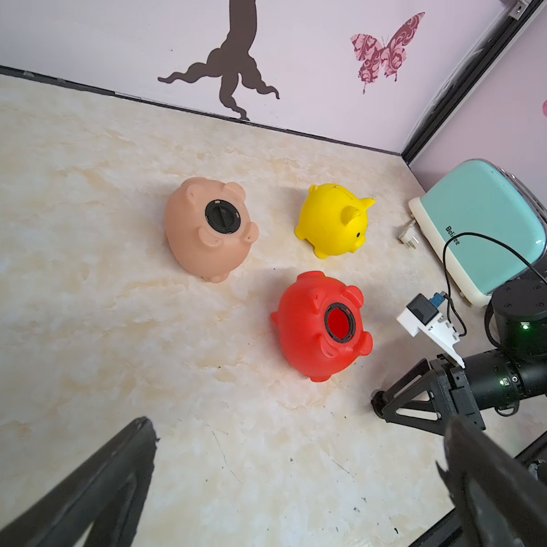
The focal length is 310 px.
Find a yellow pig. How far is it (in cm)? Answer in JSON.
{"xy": [334, 221], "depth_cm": 47.5}
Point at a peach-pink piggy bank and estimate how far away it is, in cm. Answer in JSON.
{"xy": [212, 232], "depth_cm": 34.5}
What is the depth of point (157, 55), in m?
0.549
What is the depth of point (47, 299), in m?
0.322
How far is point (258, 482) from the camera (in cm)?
31.2
